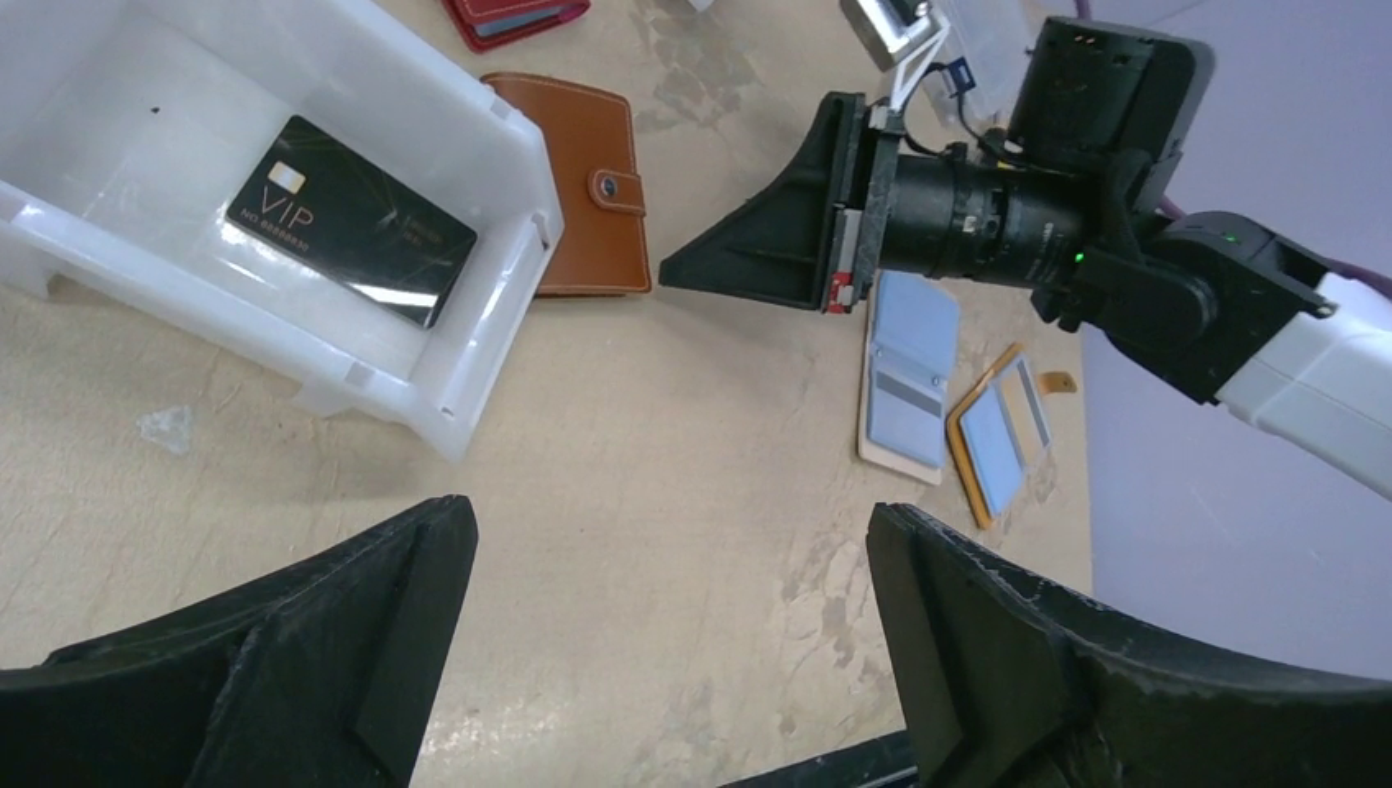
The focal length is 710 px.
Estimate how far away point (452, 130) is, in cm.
26.7
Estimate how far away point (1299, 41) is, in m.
0.681
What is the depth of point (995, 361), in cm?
62.8
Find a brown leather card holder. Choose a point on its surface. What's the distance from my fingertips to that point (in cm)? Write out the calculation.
Where the fingertips would meet: pixel (668, 516), depth ≈ 14.8 cm
Brown leather card holder: pixel (581, 115), depth ≈ 34.7 cm
Forward = object depth - fingertip depth = 34.7 - 14.8 = 19.9 cm
Right of the fingertips ≈ -5.4 cm
Down from the fingertips ≈ -16.5 cm
Distance = sqrt(forward^2 + right^2 + down^2) = sqrt(19.9^2 + (-5.4)^2 + (-16.5)^2) = 26.4 cm
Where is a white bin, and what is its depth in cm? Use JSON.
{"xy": [156, 89], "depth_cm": 25.4}
